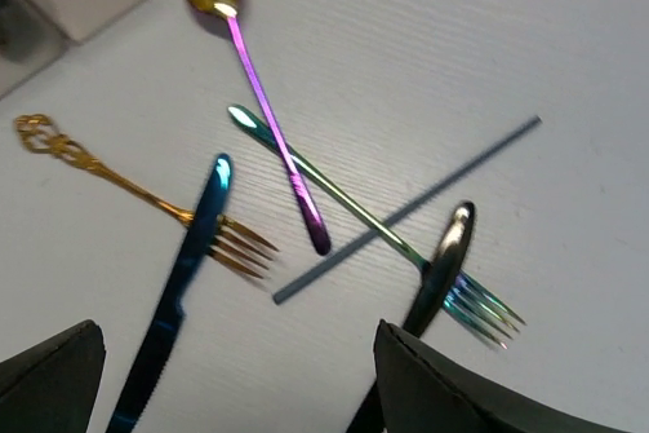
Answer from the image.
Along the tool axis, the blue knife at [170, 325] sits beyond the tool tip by 0.096 m.
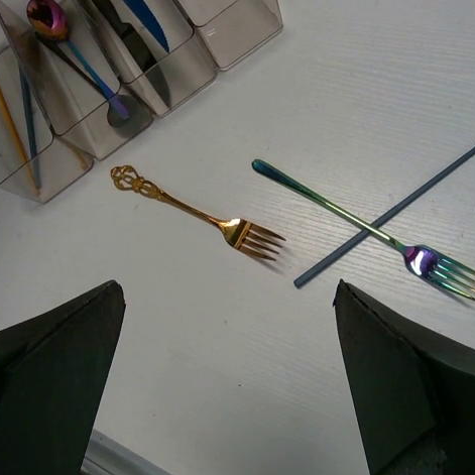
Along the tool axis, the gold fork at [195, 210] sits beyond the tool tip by 0.175 m.
